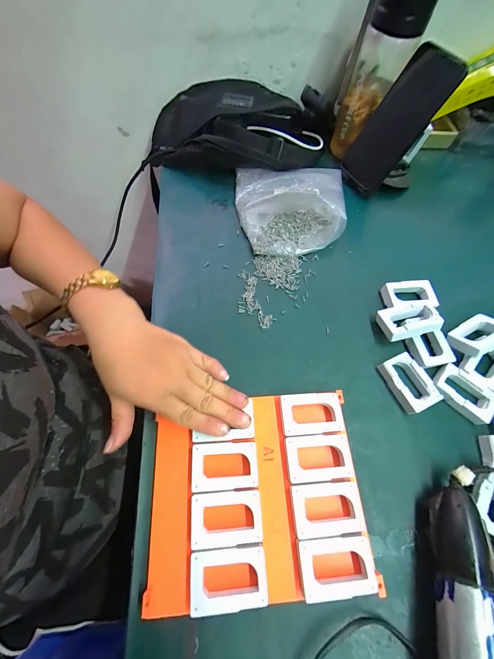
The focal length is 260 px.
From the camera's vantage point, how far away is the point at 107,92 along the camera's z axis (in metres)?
0.505

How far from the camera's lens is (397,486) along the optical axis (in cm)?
26.0

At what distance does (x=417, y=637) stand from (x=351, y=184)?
53.9cm

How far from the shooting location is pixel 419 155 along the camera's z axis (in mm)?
485

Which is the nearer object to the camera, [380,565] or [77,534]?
[380,565]

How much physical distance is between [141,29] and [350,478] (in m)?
0.648

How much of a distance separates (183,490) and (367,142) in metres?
0.532

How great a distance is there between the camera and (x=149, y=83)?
0.466 m

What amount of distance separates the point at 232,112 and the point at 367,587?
605mm

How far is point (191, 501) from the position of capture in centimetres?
23.0

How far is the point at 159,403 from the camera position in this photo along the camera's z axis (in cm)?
23.5

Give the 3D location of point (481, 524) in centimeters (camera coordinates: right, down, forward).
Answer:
(19.4, 16.1, 21.9)

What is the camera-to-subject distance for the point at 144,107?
51.2cm

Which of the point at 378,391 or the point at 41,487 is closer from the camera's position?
the point at 41,487

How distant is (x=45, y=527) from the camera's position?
0.728ft

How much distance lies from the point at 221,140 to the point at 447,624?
559mm

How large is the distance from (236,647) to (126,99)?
0.788 m

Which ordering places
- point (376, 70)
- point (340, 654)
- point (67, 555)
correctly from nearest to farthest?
point (340, 654)
point (67, 555)
point (376, 70)

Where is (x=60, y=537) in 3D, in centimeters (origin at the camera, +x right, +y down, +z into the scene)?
(-17.6, 19.6, 24.9)

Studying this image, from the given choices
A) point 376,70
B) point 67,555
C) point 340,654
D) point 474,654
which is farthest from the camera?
point 376,70

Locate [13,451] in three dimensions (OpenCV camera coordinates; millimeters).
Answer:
(-142, 74, 160)

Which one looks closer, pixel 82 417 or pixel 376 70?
pixel 82 417

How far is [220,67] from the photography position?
1.387 ft
